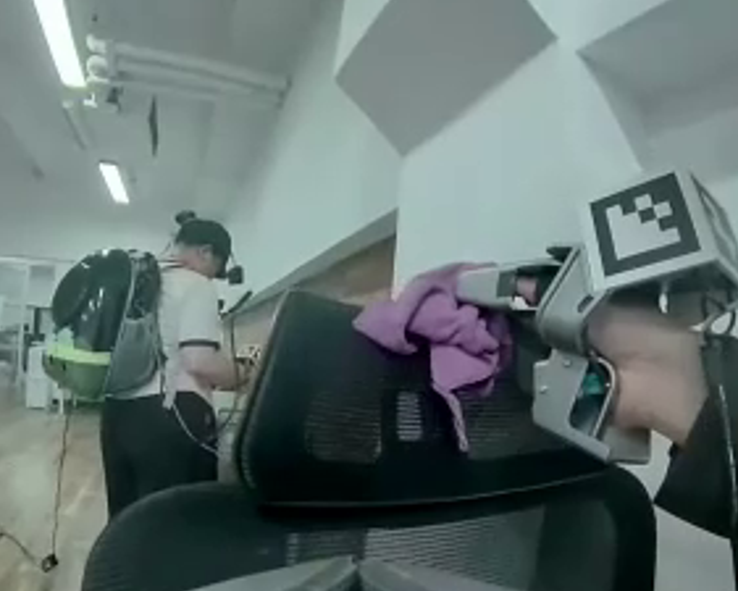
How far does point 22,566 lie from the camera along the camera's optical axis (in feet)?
3.927

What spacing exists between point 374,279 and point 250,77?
6.350 ft

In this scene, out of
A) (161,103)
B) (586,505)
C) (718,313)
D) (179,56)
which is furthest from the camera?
(161,103)

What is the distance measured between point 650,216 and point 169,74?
9.780 ft

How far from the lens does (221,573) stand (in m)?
0.191

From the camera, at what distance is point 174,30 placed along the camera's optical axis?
2426 millimetres

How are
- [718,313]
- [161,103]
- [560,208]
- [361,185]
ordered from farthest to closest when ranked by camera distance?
[161,103] → [361,185] → [560,208] → [718,313]

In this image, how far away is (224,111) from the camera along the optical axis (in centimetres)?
310.7

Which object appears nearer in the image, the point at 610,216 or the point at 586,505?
the point at 610,216

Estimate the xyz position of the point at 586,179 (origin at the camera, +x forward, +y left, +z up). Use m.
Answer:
(0.452, -0.261, 0.147)

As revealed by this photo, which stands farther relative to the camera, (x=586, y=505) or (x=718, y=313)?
(x=586, y=505)

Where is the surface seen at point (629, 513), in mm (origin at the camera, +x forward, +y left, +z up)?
(370, -310, -241)

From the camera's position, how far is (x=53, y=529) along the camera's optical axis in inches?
62.05

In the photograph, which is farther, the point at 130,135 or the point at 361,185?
the point at 130,135

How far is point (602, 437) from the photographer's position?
20.7 cm

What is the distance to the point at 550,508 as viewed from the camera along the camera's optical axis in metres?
0.343

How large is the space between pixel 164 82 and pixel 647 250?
307.3 centimetres

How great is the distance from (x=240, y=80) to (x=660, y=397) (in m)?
2.906

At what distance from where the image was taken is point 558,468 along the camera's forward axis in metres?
0.328

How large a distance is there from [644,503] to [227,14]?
3.103 metres

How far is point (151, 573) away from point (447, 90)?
2.465 feet

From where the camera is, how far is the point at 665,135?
51.4cm

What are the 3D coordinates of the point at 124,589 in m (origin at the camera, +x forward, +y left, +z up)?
(0.162, 0.141, -0.163)
